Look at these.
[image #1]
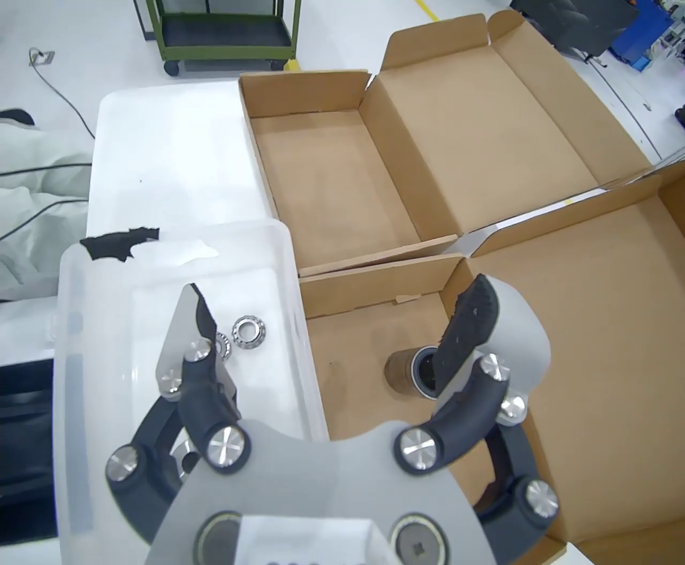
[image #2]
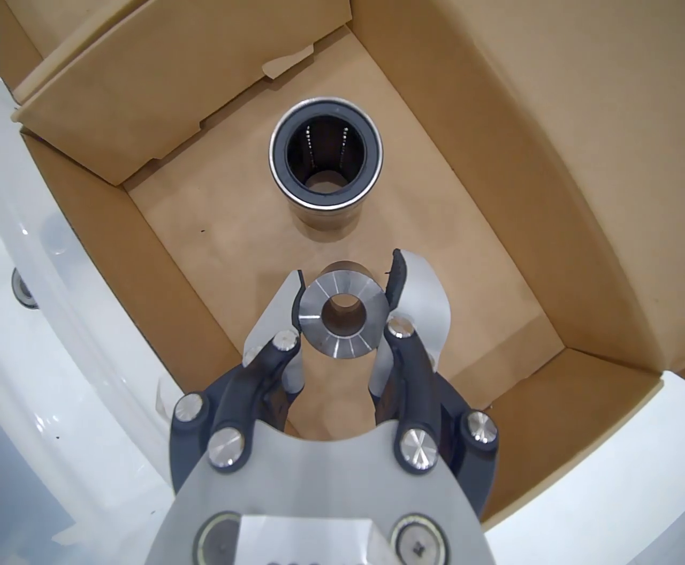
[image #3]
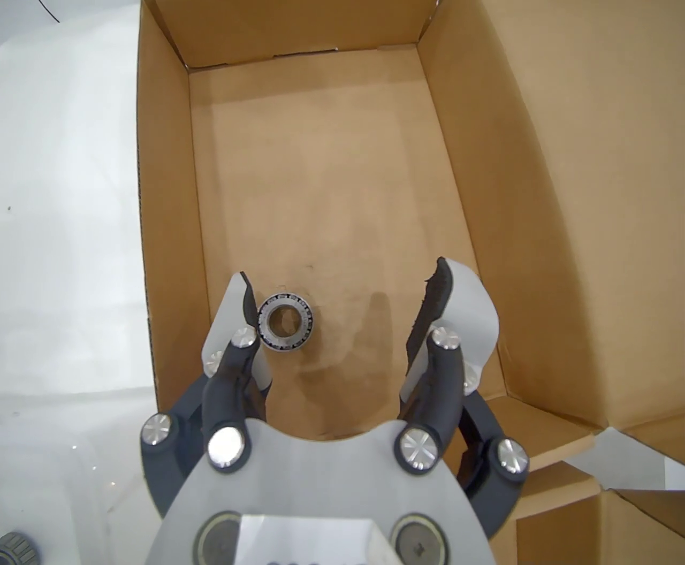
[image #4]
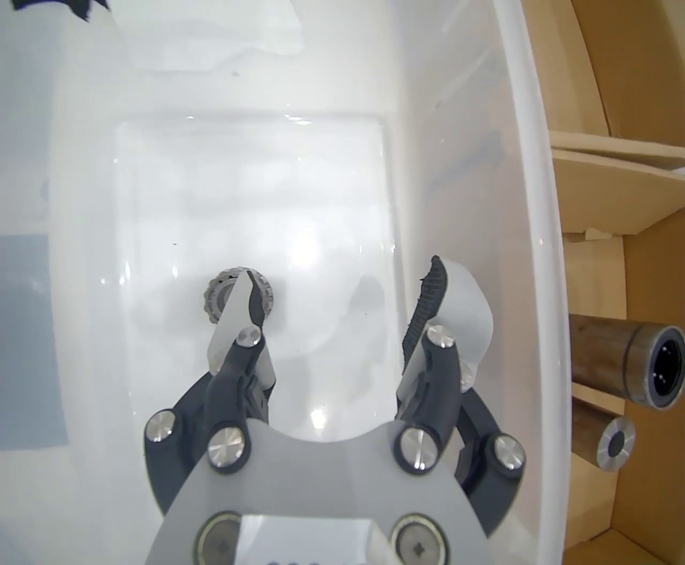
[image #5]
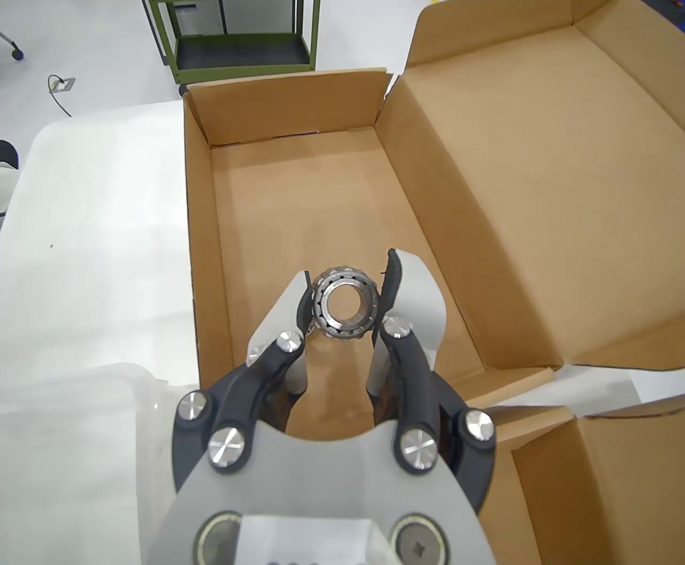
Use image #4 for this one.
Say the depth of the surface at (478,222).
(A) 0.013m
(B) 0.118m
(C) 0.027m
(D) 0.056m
B
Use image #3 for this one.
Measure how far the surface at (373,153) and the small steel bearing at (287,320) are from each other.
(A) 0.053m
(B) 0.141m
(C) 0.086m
B
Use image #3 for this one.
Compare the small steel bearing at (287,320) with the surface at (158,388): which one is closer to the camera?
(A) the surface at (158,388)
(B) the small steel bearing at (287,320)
A
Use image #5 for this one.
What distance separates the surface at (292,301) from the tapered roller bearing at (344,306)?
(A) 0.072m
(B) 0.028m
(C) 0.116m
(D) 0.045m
C
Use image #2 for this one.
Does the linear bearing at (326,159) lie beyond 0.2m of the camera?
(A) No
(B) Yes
A
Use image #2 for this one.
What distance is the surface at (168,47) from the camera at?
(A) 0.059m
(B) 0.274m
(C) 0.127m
C
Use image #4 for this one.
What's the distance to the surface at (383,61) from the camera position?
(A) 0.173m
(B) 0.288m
A
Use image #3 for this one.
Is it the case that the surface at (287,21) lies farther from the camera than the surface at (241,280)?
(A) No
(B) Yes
B
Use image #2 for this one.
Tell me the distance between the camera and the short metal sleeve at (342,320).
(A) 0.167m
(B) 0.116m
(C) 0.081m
B
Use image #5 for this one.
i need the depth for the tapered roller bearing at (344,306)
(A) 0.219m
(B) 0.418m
A
